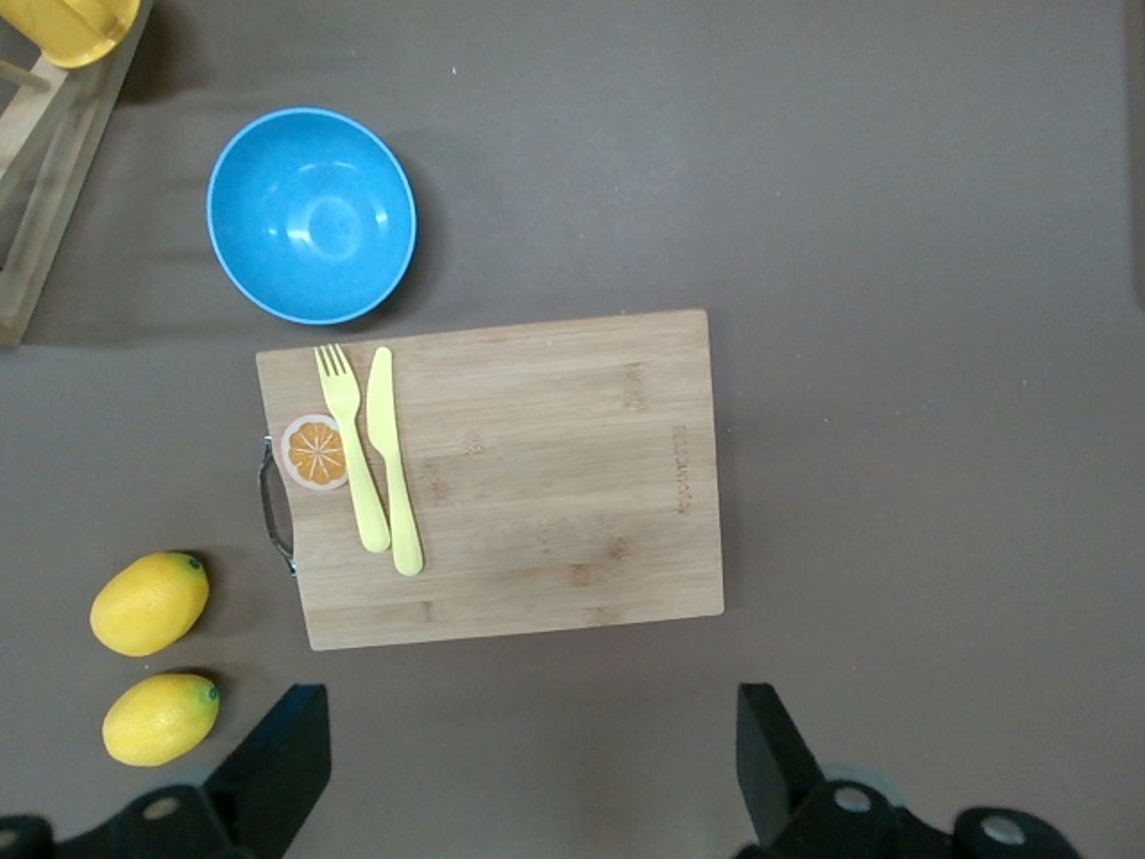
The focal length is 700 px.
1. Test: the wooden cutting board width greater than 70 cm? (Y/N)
N.
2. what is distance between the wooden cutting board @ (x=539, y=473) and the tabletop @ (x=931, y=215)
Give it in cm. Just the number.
34.3
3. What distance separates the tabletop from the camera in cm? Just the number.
50.1
